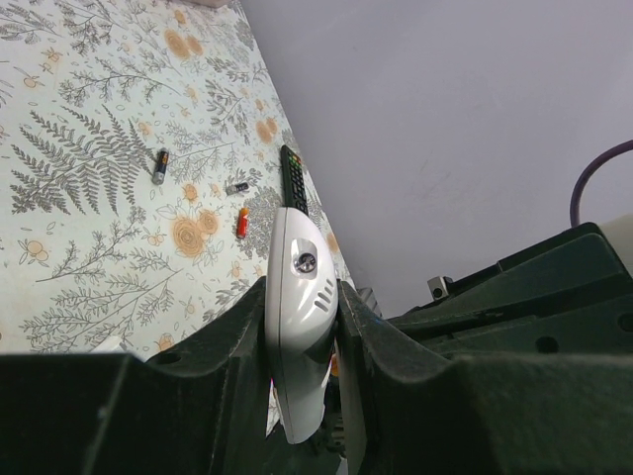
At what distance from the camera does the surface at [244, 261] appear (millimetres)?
485 millimetres
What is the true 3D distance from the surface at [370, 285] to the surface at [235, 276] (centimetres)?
41.9 centimetres
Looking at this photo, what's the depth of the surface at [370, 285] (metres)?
0.816 metres
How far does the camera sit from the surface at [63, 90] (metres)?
0.334 metres
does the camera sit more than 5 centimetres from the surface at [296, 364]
Yes
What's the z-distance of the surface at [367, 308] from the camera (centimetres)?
11.0 centimetres
